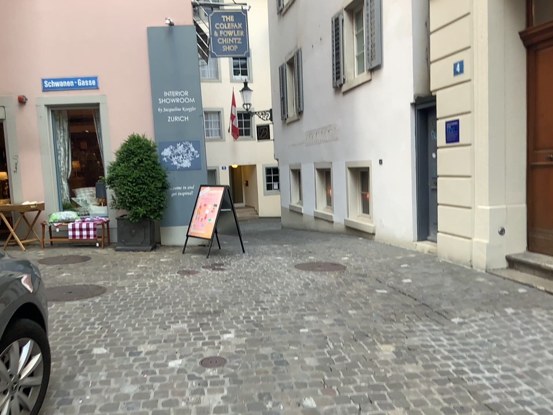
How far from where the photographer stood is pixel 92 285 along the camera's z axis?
4762mm

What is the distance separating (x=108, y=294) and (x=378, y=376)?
2783 millimetres

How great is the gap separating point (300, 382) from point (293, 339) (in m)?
0.64

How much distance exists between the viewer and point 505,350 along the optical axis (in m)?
3.27

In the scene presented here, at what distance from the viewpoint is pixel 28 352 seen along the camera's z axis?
7.54 ft

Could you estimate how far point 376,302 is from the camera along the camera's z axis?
429cm

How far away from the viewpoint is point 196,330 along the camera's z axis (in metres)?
3.57

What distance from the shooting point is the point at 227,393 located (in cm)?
264

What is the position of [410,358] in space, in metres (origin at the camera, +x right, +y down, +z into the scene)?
(0.94, 1.02, 3.11)

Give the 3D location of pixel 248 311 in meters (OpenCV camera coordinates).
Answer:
(-0.21, 0.91, 4.03)

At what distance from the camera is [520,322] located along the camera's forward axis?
3764 mm

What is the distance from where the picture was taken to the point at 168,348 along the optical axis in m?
3.24

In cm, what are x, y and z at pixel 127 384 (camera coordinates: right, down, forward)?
(-86, 105, 272)

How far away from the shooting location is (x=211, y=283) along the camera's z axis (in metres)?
4.92
